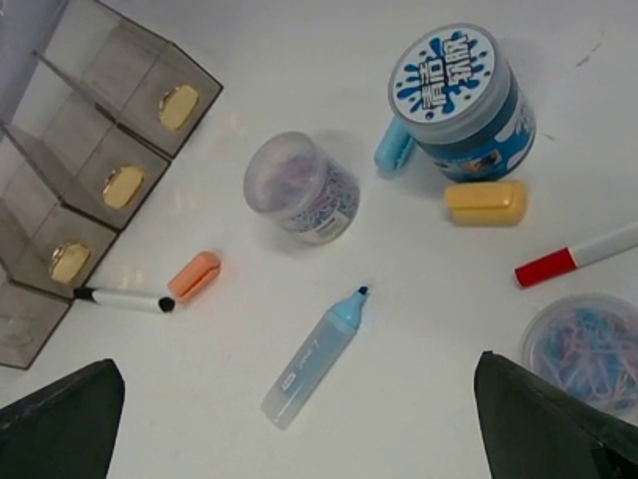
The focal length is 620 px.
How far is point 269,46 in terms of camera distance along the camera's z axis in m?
0.534

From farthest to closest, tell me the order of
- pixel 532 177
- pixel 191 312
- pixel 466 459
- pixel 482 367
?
1. pixel 191 312
2. pixel 532 177
3. pixel 466 459
4. pixel 482 367

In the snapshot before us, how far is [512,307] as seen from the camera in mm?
338

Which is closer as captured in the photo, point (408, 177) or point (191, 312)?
point (408, 177)

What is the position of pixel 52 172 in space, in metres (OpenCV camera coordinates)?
(-0.248, -0.061, 0.579)

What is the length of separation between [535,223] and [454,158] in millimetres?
58

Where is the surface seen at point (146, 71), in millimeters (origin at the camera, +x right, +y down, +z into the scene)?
(-145, -141, 530)

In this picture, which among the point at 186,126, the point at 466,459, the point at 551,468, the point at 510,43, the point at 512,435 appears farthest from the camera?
the point at 186,126

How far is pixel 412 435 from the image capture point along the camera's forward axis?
34.0cm

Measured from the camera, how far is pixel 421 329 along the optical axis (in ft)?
1.187

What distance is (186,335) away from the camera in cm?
46.3

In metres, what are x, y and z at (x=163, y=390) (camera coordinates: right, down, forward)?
(-0.117, 0.113, 0.456)

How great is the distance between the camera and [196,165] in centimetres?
53.0

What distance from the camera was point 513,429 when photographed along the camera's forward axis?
0.385ft

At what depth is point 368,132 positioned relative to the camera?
1.444 ft

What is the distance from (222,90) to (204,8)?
113 mm

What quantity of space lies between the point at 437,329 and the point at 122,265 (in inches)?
11.78

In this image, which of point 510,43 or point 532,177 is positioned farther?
point 510,43

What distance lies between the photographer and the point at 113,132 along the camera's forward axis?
503mm

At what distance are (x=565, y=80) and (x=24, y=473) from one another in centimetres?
36.2

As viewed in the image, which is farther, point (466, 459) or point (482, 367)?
point (466, 459)

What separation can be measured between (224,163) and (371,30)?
0.504ft

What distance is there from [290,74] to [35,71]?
42.3 cm
